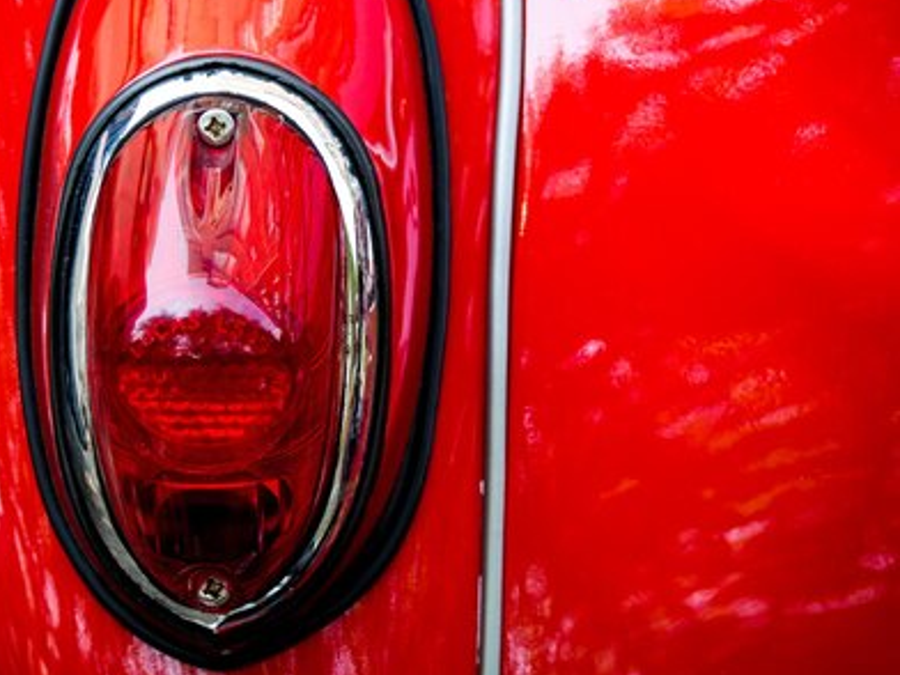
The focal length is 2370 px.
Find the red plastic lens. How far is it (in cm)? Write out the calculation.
Position in the image: (216, 345)
Edge pixels: (212, 607), (216, 106)
Apparent size = √((216 - 212)² + (607 - 106)²) = 501 px
Actual size ≈ 10.2 cm
Depth = focal length × actual size / apparent size = 2370 × 10.2 / 501 = 48.3 cm
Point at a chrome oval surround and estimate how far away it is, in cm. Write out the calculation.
Position in the image: (354, 311)
Edge pixels: (216, 63), (226, 632)
Apparent size = √((226 - 216)² + (632 - 63)²) = 569 px
Actual size ≈ 11.8 cm
Depth = focal length × actual size / apparent size = 2370 × 11.8 / 569 = 49.1 cm
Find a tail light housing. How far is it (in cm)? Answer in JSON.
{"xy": [233, 239], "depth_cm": 48.1}
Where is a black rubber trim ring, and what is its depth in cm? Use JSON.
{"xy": [437, 292], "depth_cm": 50.2}
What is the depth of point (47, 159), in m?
0.51
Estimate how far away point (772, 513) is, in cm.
50.6
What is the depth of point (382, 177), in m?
0.50
